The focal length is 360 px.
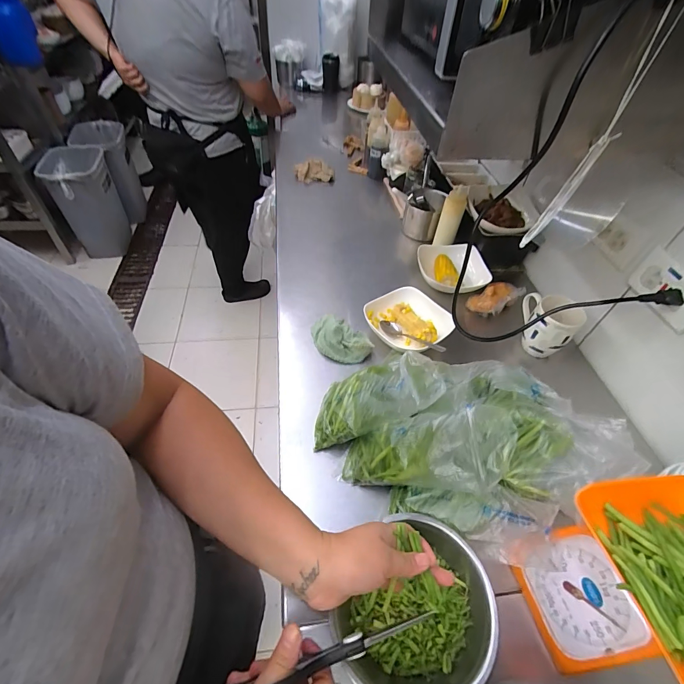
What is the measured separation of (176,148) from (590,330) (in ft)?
4.38

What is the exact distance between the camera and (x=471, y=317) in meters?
0.76

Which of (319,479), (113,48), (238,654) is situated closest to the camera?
(238,654)

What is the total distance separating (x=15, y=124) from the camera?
1573 mm

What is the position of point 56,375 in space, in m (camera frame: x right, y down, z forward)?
(-0.172, 0.020, 0.214)

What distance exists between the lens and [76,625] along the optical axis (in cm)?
17.7

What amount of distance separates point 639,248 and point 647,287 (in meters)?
0.07

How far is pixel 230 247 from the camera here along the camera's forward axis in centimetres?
168.7

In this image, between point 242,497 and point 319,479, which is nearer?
point 242,497

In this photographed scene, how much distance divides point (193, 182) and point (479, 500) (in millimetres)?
1381

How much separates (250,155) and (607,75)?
4.045ft

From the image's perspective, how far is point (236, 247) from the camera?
1.66 meters

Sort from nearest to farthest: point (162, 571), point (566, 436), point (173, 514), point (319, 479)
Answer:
point (162, 571) → point (173, 514) → point (566, 436) → point (319, 479)

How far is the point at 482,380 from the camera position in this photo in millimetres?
550

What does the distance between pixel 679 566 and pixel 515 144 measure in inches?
17.14

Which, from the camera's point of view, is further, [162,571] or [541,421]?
[541,421]

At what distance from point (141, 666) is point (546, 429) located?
0.47 meters

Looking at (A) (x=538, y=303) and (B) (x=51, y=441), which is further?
(A) (x=538, y=303)

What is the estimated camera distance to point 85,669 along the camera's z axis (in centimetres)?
18.0

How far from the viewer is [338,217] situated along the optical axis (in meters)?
1.34

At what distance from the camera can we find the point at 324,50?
133.2 centimetres

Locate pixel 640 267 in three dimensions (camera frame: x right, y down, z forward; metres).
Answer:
(0.476, -0.119, 0.566)

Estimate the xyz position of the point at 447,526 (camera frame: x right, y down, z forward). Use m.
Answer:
(0.127, 0.221, 0.426)
